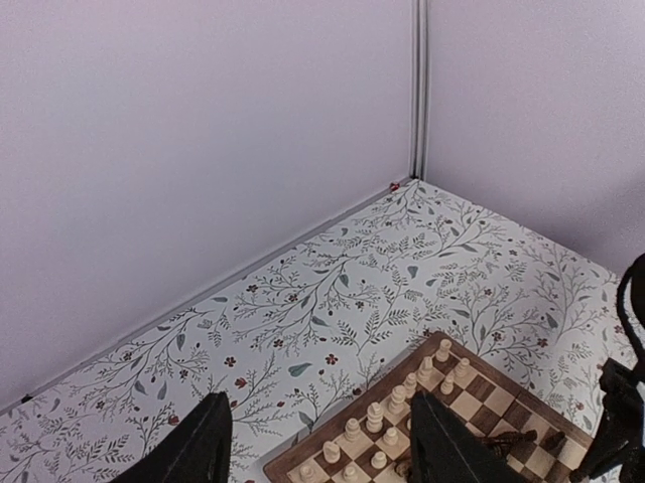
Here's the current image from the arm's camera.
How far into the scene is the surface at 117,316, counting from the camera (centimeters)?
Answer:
49 centimeters
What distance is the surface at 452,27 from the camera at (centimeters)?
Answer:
61 centimeters
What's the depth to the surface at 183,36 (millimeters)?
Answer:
386 millimeters
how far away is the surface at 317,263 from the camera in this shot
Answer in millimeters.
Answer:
605 millimeters
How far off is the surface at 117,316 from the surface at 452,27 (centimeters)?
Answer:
86 centimeters
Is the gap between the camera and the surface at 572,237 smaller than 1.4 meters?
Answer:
yes
